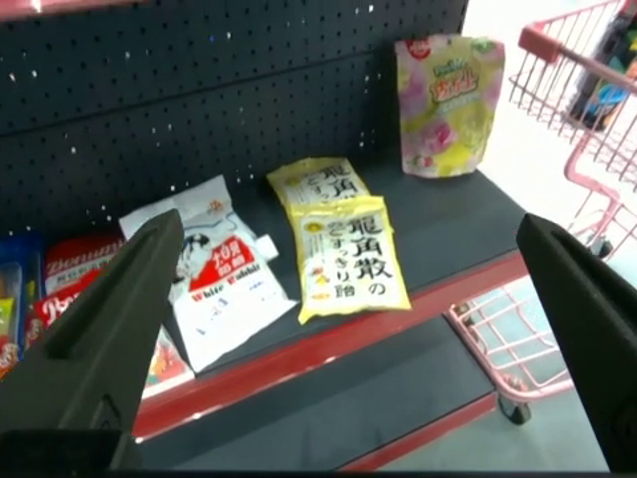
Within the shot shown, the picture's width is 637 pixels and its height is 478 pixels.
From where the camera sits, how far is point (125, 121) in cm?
55.0

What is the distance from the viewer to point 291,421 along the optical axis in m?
0.821

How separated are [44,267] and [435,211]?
0.546m

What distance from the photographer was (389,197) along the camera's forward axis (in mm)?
668

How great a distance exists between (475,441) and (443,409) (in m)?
0.145

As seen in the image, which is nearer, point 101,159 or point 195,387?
point 195,387

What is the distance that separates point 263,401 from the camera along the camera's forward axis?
0.844 m

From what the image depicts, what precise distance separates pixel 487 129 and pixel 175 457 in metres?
0.775

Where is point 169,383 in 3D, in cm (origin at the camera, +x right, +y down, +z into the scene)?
(-15.9, 15.4, 46.1)

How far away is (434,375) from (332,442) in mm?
249

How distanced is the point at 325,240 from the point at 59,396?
50.7 centimetres

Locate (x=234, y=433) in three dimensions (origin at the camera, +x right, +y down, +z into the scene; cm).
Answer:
(-15.7, 36.4, 80.6)

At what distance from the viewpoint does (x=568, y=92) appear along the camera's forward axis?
61.9 centimetres

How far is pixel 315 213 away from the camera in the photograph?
0.616m

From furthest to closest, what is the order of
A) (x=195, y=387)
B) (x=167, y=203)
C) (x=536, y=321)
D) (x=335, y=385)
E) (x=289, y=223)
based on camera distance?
(x=536, y=321), (x=335, y=385), (x=289, y=223), (x=167, y=203), (x=195, y=387)

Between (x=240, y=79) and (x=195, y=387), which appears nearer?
(x=195, y=387)

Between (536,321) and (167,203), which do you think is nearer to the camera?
(167,203)

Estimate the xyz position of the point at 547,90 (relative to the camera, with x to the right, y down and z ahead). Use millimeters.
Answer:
(325, -210, 615)

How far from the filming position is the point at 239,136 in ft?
2.082

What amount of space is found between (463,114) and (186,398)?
0.543m

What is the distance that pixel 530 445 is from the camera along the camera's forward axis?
0.905 meters

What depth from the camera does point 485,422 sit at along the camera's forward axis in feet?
3.052

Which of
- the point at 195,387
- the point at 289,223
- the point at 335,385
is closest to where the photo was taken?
the point at 195,387
